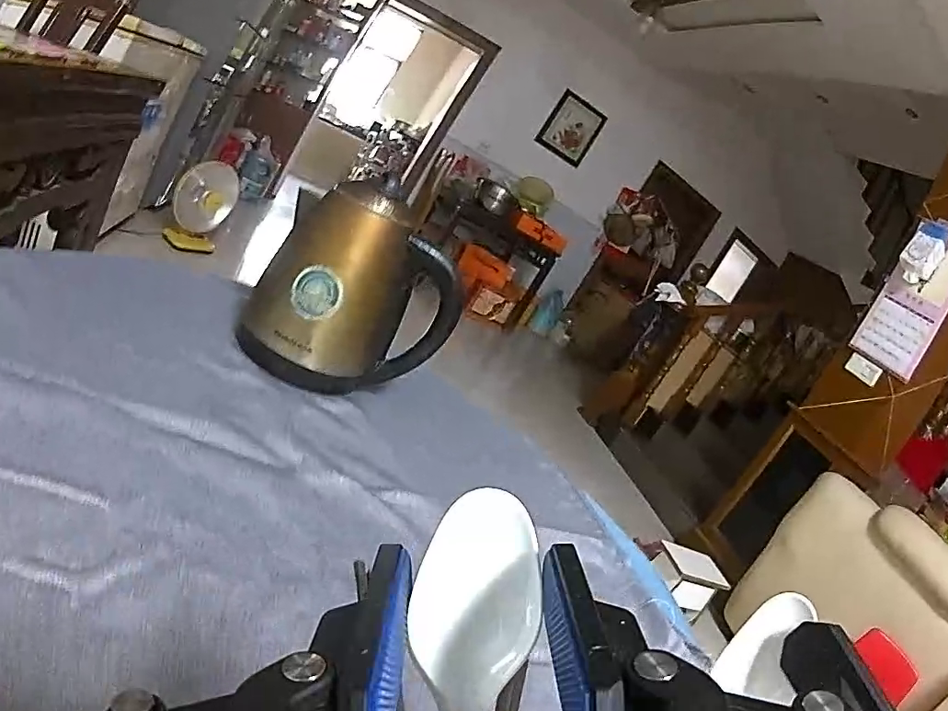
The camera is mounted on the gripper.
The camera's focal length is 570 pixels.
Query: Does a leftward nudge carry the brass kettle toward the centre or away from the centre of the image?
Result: away from the centre
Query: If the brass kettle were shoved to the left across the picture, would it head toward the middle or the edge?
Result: the edge
